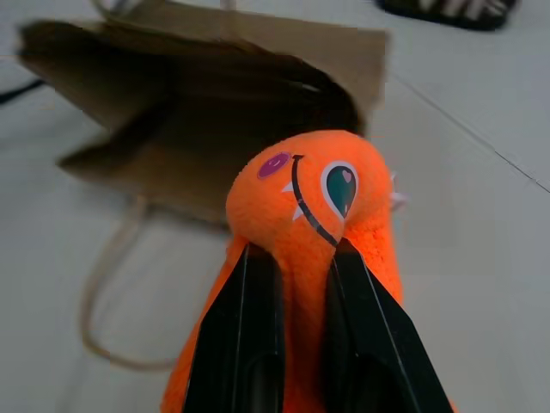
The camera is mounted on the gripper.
Prompt: What's the depth of pixel x=335, y=135 in this frame (cm)?
Response: 10.1

Prompt: In this picture, how far from the camera is pixel x=299, y=392 (cm)?
Response: 7.0

Prompt: In this picture, how far from the camera is pixel x=369, y=208 (cm)?
Response: 9.9

Prompt: Tell me how far into the scene pixel x=337, y=145 sits, measured from the camera. Use cm.
Response: 9.6

